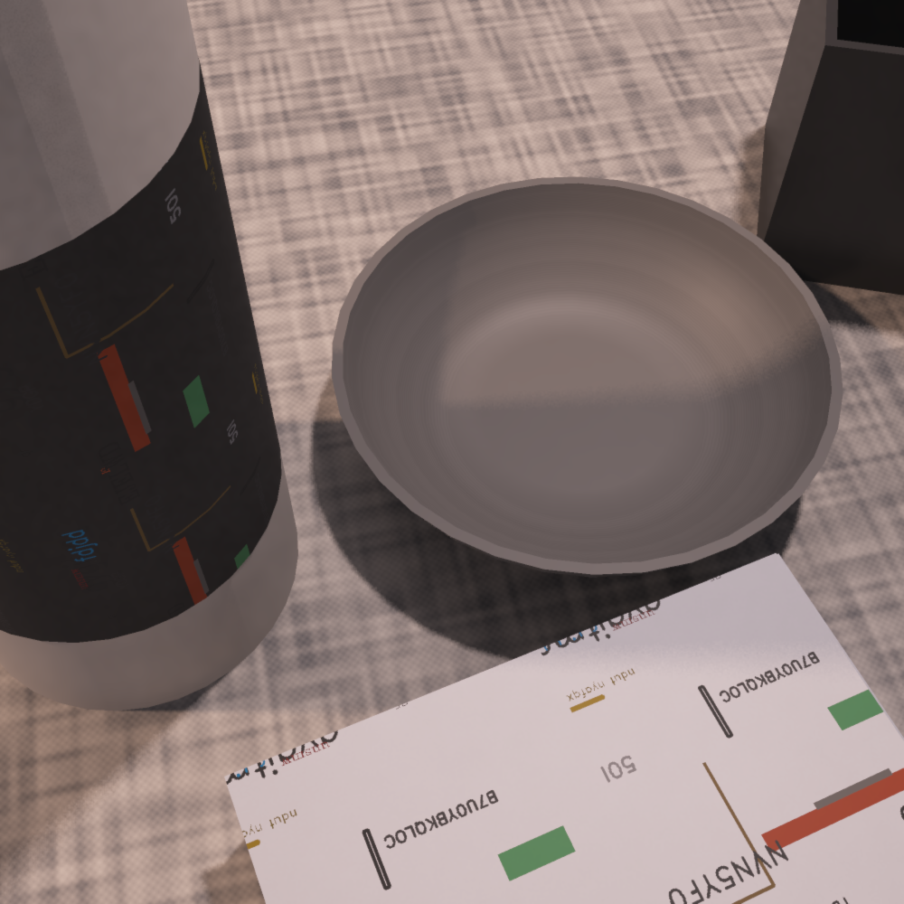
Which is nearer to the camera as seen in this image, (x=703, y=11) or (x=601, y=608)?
(x=601, y=608)

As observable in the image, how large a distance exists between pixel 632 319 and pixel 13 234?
0.230 metres

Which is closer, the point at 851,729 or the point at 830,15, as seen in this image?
the point at 851,729

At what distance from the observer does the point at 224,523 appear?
0.255 meters

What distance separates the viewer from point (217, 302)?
0.216 m

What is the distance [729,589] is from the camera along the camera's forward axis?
277mm

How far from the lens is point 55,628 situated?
10.05 inches

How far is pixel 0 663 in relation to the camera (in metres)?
0.301

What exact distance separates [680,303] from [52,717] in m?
0.216

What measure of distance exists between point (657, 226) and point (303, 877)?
0.220 m

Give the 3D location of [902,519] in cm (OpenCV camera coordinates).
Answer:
(12.7, 1.9, 32.7)

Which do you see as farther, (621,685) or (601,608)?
(601,608)

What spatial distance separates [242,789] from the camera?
24.9cm

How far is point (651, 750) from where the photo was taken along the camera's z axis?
10.03 inches

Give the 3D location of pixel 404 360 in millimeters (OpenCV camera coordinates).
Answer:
(-14, -27, 344)

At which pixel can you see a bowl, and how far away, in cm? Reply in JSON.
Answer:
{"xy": [587, 376], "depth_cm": 35.1}

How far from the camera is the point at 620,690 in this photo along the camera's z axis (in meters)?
0.263

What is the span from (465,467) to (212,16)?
239 millimetres
